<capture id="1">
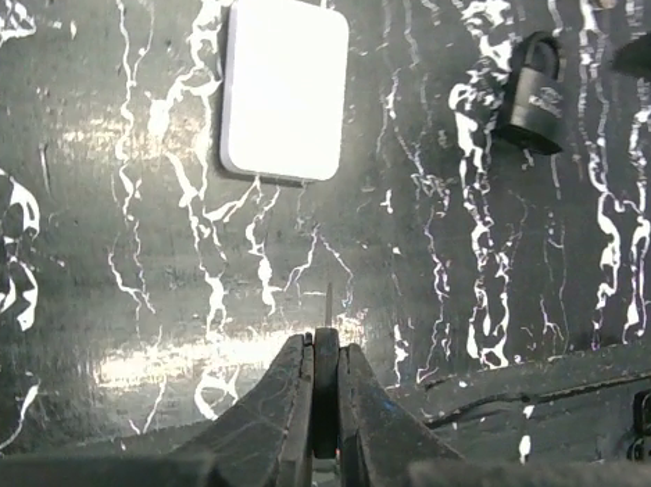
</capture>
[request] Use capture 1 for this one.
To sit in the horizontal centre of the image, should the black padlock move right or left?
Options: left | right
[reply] left
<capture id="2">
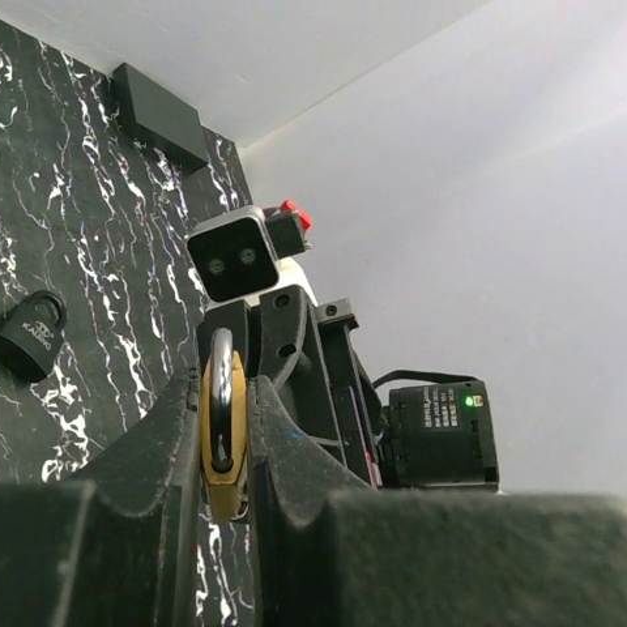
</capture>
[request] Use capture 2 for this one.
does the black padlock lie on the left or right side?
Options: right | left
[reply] left
